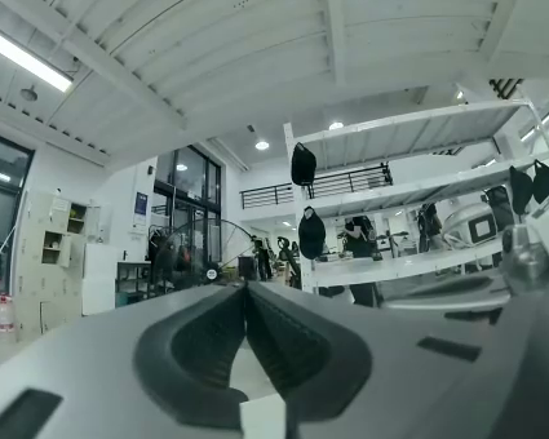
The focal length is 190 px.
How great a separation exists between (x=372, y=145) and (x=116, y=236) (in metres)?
3.819

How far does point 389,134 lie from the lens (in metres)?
1.196

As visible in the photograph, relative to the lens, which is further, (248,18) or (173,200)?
(173,200)

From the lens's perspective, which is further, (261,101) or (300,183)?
(261,101)

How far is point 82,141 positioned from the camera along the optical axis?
2015 mm

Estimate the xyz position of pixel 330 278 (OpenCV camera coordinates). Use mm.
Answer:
(288, 304, 1003)

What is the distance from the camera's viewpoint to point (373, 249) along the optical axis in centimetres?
239.4

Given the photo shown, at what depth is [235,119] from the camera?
196.3 cm

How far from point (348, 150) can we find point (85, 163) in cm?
371.7

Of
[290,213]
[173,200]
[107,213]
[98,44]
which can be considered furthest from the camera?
[290,213]

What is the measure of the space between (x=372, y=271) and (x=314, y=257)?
1.017 ft

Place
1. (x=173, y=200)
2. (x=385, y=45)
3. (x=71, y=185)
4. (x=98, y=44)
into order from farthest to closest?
(x=173, y=200) > (x=71, y=185) > (x=385, y=45) > (x=98, y=44)

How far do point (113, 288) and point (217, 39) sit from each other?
11.087 feet

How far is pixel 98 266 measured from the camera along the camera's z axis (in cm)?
207.7

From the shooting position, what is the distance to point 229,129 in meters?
2.101

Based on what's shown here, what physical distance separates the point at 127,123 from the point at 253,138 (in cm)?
463.1

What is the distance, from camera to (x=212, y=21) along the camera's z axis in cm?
99.5

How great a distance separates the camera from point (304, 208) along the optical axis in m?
1.082

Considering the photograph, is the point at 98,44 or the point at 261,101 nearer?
the point at 98,44

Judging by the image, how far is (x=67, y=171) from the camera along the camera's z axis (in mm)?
1909

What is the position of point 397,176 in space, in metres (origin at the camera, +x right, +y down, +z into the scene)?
(4.523, -1.448, 6.573)

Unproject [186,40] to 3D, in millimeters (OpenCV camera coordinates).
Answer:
(-694, -1490, 1107)

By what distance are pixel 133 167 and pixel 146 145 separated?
1274mm
